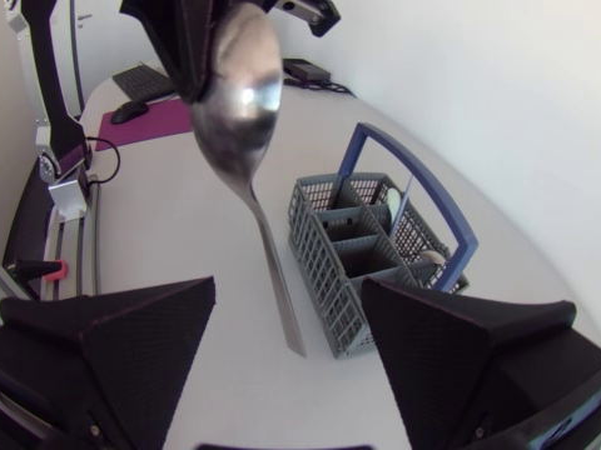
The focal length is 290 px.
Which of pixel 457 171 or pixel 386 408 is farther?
pixel 457 171

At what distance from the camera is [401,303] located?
86 millimetres

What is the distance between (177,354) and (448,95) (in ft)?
2.881

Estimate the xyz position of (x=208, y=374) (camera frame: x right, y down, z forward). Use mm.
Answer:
(-106, 177, 289)

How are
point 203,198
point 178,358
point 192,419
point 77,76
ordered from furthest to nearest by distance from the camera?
point 77,76
point 203,198
point 192,419
point 178,358

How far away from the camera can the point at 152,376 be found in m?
0.065

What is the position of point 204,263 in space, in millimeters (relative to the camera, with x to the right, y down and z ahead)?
(-140, 57, 399)

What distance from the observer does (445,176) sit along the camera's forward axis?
0.702 metres

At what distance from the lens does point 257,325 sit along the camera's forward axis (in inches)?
13.62

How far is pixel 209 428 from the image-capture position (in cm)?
24.3

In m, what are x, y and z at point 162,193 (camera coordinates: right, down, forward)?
(-0.258, -0.058, 0.486)

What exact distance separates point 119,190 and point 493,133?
2.949ft

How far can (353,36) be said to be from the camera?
92.0 cm

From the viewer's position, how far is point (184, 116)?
708mm

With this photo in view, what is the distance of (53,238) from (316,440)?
461 millimetres

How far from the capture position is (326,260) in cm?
32.9

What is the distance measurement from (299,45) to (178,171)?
3.566 feet

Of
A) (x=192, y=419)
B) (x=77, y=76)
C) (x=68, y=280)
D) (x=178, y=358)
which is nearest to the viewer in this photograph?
(x=178, y=358)

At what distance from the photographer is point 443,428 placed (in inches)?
2.19

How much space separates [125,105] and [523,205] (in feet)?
3.701

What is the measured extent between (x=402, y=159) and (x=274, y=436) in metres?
0.328

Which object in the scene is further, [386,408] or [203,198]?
[203,198]
